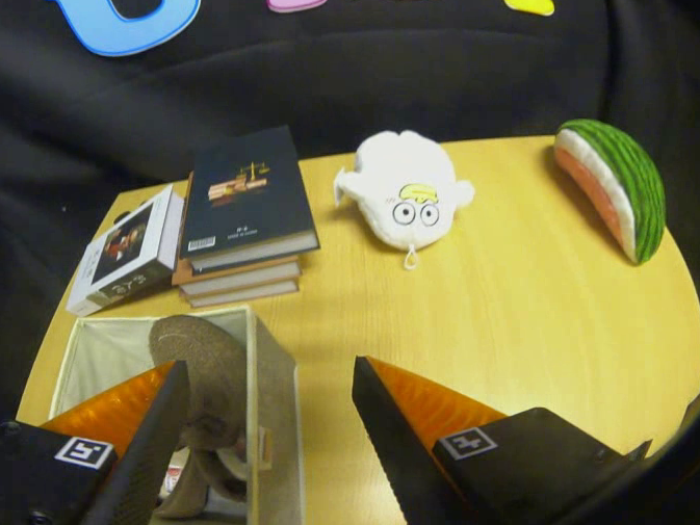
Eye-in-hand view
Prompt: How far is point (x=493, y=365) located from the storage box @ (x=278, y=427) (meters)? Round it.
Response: About 0.25 m apart.

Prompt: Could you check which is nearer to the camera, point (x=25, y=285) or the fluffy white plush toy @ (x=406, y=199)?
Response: Pretty sure it's the fluffy white plush toy @ (x=406, y=199).

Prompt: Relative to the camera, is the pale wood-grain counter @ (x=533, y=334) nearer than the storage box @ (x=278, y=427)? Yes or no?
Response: No.

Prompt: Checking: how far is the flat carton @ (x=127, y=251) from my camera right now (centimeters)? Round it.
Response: I'd estimate 44 cm.

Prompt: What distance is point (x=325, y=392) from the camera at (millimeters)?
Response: Maybe 373 mm.

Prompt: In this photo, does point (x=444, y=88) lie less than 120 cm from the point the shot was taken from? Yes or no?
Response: Yes.

